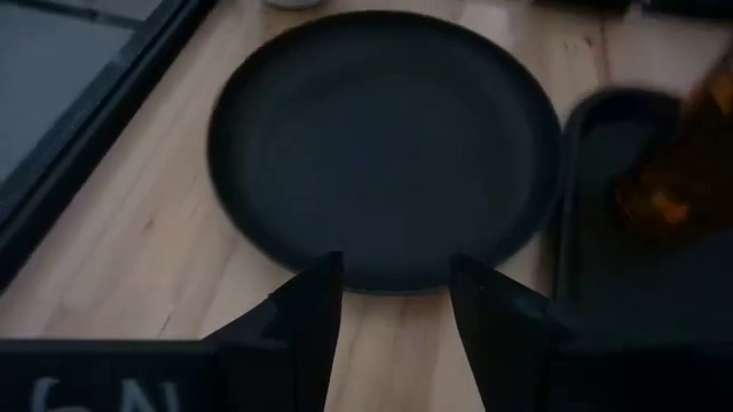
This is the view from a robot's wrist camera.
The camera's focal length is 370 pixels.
Query: Tell me how far into the scene pixel (396, 262) sits, measured from the camera. Answer in a sentence.
Result: The depth is 24.3 centimetres.
Query: What depth would a depth sensor at the camera report for pixel (357, 144)? Tell me briefly.
Result: 29.0 centimetres from the camera.
Query: Compute the depth of pixel (143, 221) in camera coordinates. Tell me briefly.
Result: 26.4 centimetres from the camera.
Query: More than 57 centimetres between the camera and pixel (638, 54)?
Result: No
Query: Is it the case that pixel (362, 86) is closer to the camera than pixel (498, 262)?
Result: No
Query: What's the distance between pixel (498, 262) and pixel (143, 221)? Tell me briefly.
Result: Somewhere around 24.6 centimetres.
Query: I'm wondering how far pixel (210, 152) is from pixel (638, 54). Answer in a sentence.
Result: I get 40.1 centimetres.
Query: How far away does pixel (210, 152) sit from the point where this was shot? Answer in a sentence.
Result: Pixel (210, 152) sits about 25.6 centimetres away.
